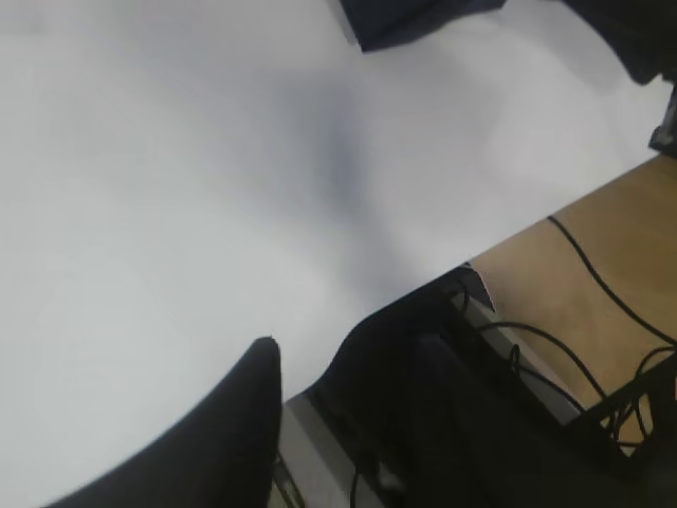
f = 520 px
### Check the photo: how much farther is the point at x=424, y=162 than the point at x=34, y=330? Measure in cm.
5.3 centimeters

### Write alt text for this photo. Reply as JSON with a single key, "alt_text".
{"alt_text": "Tilted view of a white surface with dark gripper fingers at the bottom and black cables over a tan floor on the right"}

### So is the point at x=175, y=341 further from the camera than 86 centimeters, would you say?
No

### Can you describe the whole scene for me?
A mostly bare white surface fills much of the view, with dark objects partly visible along the top edge. Black, blurry shapes that look like gripper fingers reach in from the bottom. On the right, beyond the edge of the white surface, black cables hang or lie over a tan floor.

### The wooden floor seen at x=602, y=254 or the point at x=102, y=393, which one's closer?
The point at x=102, y=393

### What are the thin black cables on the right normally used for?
Carrying power or data

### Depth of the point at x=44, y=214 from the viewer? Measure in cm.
32.8 centimeters

